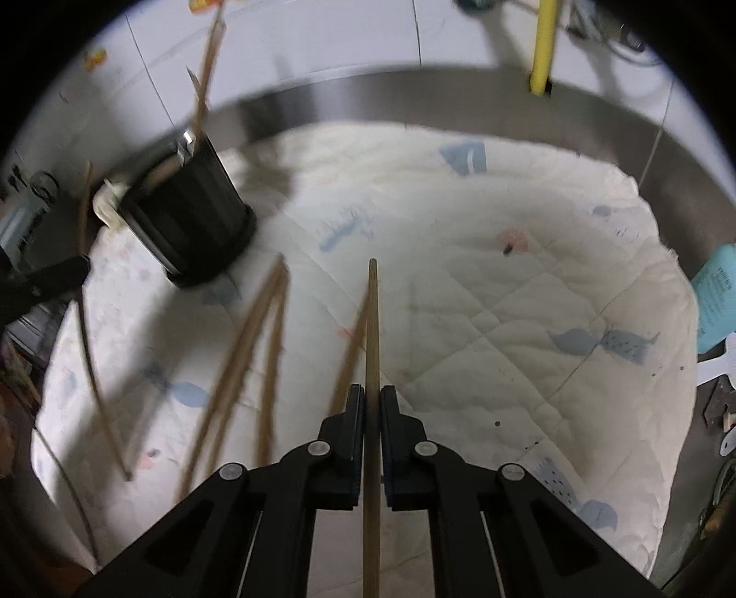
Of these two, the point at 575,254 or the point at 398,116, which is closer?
the point at 575,254

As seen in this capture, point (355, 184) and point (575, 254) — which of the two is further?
point (355, 184)

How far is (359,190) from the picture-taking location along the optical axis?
0.26 meters

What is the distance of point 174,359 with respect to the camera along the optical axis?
195 millimetres

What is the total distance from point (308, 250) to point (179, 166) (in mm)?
130

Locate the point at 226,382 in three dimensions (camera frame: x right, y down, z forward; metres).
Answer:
(-0.101, 0.046, 0.177)

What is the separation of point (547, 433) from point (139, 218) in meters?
0.32

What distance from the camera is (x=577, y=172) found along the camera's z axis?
0.675 feet

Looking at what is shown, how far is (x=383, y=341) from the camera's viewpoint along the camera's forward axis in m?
0.18

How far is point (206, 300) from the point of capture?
22.1cm

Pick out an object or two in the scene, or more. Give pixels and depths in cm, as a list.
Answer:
- quilted mat [506,322]: 16.9 cm
- holder [193,221]: 18.7 cm

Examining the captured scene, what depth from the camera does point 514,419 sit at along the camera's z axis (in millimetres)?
138

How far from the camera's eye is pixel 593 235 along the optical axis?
0.18 m

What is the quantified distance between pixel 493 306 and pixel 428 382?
68 millimetres

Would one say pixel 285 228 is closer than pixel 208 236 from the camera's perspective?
No

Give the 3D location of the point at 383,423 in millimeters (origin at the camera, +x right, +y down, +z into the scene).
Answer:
(5, 38, 96)

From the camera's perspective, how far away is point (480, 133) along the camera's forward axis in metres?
0.24

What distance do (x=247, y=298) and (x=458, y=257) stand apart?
0.17m
